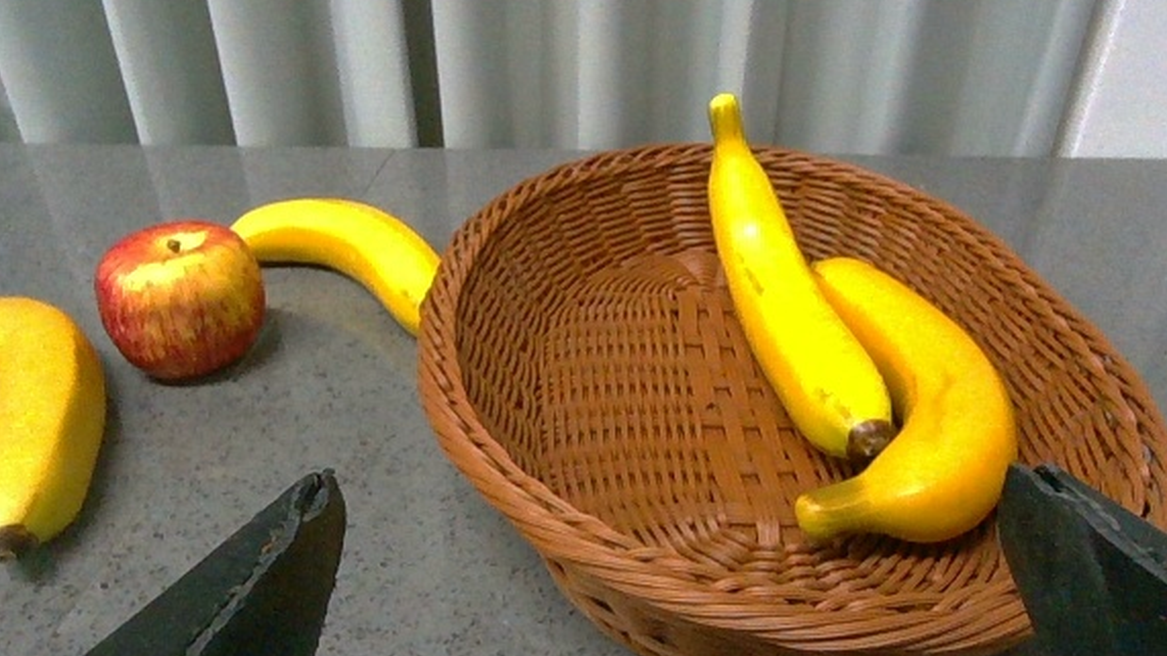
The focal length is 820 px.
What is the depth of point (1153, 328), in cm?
43.4
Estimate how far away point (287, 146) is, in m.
0.684
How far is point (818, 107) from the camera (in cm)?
68.8
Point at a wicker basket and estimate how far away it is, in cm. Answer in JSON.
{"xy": [595, 393], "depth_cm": 35.2}
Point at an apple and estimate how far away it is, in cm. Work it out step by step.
Position in the image: (178, 285)
Endpoints: (166, 224), (196, 376)
Size in pixels = √((196 - 166)² + (376 - 224)²) = 155 px
True size ≈ 7.2 cm
Depth = focal length × true size / size in pixels = 820 × 7.2 / 155 = 38.1 cm
